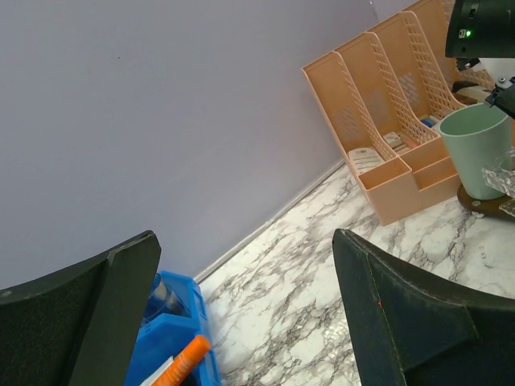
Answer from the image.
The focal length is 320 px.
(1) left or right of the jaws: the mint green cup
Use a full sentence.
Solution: To center on the mint green cup, the arm must translate right.
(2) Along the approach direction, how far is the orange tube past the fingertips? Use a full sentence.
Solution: The gripper's remaining advance to be level with the orange tube is 3.6cm.
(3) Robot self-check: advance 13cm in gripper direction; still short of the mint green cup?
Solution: Yep
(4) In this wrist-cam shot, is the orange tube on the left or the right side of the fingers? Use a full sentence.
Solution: With respect to the fingers, the orange tube is located on the left.
